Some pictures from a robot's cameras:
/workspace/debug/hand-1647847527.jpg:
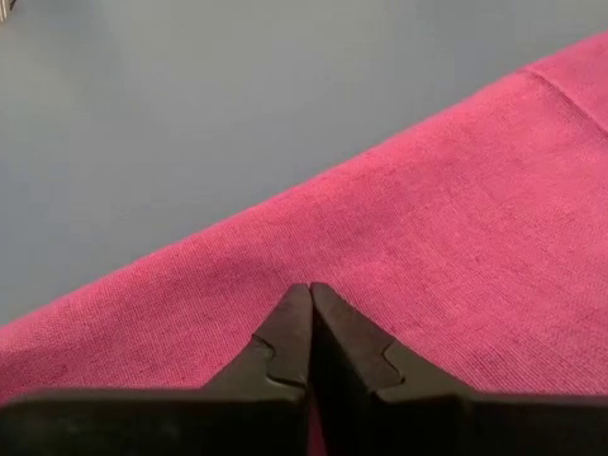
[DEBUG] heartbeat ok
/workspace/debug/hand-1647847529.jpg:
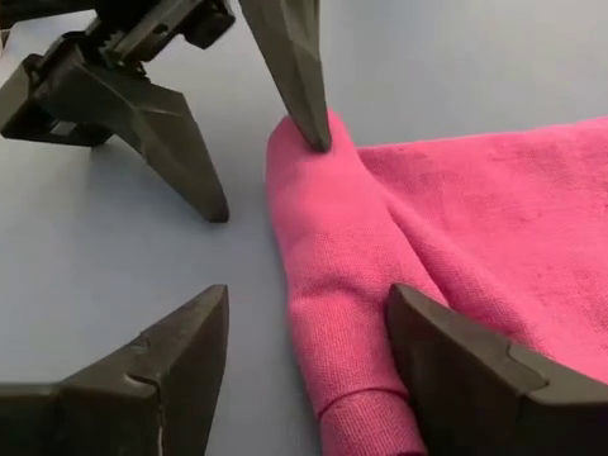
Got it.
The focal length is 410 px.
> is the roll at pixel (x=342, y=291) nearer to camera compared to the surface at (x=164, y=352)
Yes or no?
no
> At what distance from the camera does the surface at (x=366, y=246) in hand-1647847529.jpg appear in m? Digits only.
0.123
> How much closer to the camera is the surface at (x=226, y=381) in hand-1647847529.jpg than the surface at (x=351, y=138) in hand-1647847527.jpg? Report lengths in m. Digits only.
0.039
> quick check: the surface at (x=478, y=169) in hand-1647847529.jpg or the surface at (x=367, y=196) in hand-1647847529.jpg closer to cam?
surface at (x=367, y=196) in hand-1647847529.jpg
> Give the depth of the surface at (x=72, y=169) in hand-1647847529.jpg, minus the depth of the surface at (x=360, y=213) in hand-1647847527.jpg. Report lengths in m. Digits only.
0.037
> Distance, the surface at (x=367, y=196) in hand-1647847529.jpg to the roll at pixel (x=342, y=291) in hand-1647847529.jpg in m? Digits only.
0.038
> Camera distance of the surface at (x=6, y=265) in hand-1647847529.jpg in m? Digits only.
0.146
